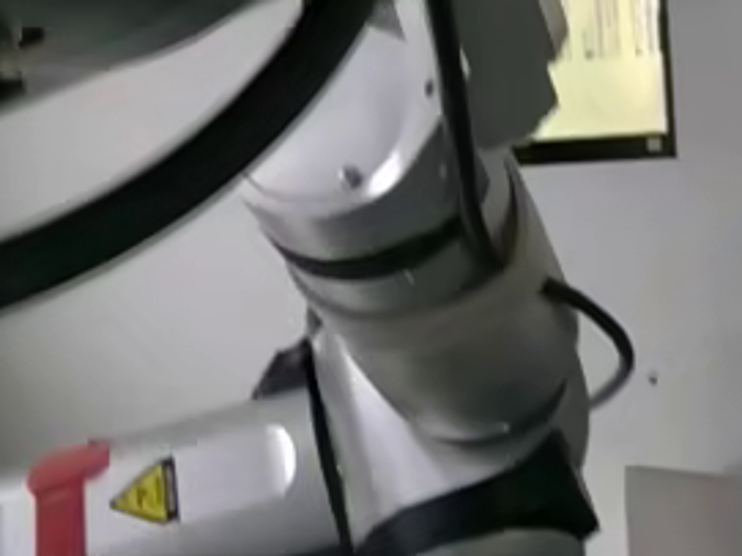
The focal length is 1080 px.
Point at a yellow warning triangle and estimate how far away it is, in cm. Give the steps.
Position in the image: (141, 491)
Edges: (124, 490), (176, 490)
Size in the image = 176 - 124 = 52 px
True size ≈ 2.0 cm
Distance = focal length · true size / size in the image = 1080 · 2.0 / 52 = 41.5 cm
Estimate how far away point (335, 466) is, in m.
0.396
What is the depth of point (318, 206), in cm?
26.0
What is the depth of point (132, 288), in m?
2.828
